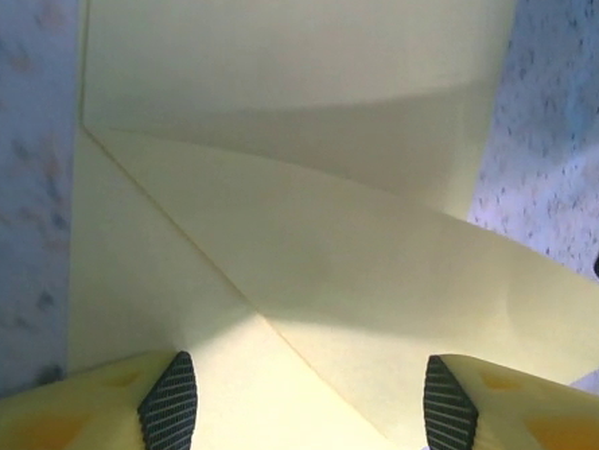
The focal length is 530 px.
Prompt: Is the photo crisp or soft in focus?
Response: Rather soft and slightly blurry

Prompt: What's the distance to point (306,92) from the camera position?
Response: ~94 mm

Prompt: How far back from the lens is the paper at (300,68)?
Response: ~92 mm

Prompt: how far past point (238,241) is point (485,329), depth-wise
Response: ~58 mm

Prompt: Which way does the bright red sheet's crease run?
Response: The sheet is pale yellow, not bright red, and its crease runs diagonally from upper left to lower right.

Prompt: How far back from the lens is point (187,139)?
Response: ~82 mm

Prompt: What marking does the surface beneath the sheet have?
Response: Scattered dark and brownish speckles

